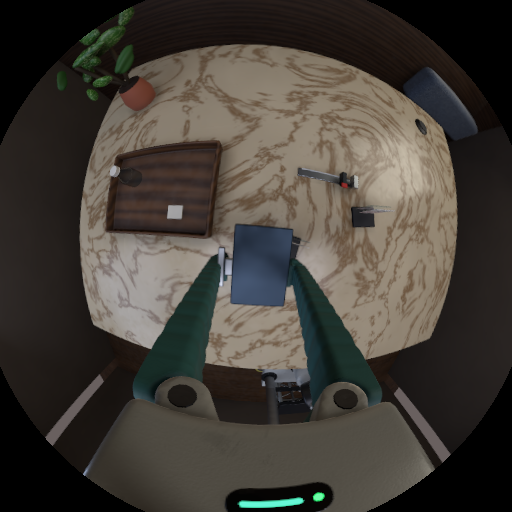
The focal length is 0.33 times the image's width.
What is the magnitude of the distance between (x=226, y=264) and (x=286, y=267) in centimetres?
9.2

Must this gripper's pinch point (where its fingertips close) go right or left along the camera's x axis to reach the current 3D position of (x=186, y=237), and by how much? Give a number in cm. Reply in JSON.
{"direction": "left", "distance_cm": 18.8}

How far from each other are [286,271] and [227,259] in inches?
3.67

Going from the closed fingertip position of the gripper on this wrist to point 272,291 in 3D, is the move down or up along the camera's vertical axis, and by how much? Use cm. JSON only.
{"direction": "down", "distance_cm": 3.4}

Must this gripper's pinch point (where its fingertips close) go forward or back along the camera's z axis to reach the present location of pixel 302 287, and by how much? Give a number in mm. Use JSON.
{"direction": "back", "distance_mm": 126}

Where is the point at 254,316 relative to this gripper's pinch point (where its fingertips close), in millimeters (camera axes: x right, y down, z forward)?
(-7, 168, 203)

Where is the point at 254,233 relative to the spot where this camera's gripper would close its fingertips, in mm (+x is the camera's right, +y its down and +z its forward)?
(-5, -56, -54)

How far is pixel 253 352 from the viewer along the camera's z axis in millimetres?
529

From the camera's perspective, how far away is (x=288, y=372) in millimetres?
764

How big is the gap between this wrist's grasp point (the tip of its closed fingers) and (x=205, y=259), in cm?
23.0

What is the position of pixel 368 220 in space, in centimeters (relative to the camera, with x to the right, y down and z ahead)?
(36.3, -11.5, 45.0)

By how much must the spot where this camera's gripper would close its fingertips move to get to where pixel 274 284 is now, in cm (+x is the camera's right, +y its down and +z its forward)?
(2.7, 2.2, -4.0)

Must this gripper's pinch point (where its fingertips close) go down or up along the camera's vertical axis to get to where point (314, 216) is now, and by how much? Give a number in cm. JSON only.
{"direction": "up", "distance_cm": 13.8}

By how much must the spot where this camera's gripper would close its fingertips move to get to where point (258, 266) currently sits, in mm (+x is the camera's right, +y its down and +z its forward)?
(1, -7, -46)

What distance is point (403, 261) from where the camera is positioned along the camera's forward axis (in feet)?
1.59

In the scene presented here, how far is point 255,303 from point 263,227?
0.12 meters

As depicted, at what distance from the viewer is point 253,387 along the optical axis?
1.45 m

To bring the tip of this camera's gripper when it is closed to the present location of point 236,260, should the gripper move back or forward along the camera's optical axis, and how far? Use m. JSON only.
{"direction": "back", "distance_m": 0.049}

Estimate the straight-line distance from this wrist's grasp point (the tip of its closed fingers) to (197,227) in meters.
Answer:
0.25

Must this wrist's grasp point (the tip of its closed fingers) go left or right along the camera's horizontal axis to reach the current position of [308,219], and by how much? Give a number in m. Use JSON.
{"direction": "right", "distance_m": 0.149}
